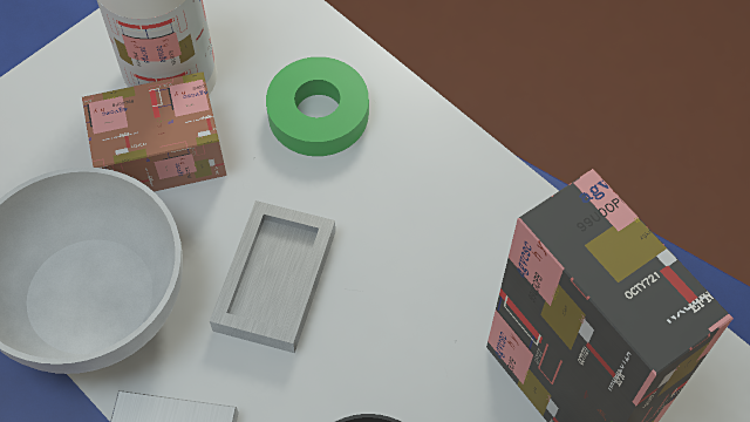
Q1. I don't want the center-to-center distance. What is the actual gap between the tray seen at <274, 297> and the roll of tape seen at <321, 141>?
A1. roughly 2.0 in

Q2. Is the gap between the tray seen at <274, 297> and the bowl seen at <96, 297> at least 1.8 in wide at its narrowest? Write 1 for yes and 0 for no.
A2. 0

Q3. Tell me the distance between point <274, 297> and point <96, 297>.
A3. roughly 4.5 in

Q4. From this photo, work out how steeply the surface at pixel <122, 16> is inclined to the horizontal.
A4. roughly 90°

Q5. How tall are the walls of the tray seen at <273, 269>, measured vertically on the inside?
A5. roughly 0.3 in

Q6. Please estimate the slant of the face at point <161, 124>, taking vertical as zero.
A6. roughly 90°

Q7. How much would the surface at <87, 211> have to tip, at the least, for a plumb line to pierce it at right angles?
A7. roughly 56°

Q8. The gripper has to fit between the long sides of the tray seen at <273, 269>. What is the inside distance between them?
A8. roughly 1.5 in

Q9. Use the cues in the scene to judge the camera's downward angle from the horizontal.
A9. roughly 61°

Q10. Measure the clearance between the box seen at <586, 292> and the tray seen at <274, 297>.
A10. roughly 4.5 in

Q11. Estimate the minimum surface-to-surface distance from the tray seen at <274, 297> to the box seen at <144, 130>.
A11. roughly 1.4 in

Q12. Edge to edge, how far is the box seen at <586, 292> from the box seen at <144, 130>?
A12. roughly 8.4 in

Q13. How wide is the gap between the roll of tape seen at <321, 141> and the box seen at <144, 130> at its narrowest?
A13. roughly 1.5 in

